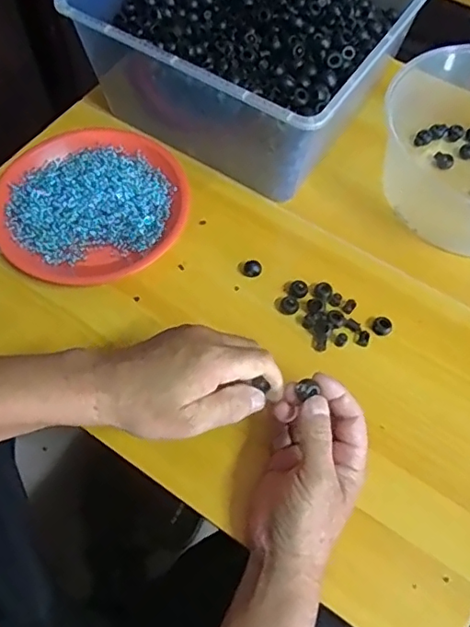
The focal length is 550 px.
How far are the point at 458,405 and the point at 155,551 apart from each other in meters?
0.583

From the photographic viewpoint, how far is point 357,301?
531 millimetres

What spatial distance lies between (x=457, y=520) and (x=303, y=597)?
0.155 m

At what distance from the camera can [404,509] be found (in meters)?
0.460

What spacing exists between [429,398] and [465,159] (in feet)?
0.992

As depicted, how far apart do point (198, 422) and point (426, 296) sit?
283 millimetres

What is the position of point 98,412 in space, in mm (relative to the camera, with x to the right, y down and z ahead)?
(-92, 66, 371)

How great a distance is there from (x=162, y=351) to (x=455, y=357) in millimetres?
286

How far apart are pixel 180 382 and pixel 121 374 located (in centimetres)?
4.1

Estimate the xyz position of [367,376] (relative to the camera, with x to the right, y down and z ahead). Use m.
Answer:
(0.120, 0.056, 0.503)

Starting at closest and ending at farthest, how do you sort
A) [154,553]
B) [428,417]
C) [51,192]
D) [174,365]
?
[174,365]
[428,417]
[51,192]
[154,553]

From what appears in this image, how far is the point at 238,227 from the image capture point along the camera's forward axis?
57.1cm

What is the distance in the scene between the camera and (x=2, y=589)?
1.483 ft

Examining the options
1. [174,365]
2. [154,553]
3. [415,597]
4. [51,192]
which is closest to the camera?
[174,365]

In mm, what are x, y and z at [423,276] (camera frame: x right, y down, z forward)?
(195, -39, 568)

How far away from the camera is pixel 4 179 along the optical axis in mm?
563

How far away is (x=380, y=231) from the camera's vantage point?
1.929ft

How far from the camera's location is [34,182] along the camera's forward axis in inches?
21.61

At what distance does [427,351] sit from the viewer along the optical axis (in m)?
0.513

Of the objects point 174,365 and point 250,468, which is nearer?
point 174,365

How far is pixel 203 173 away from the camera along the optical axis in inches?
23.62

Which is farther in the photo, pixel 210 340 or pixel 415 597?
pixel 415 597

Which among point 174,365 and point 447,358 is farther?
point 447,358
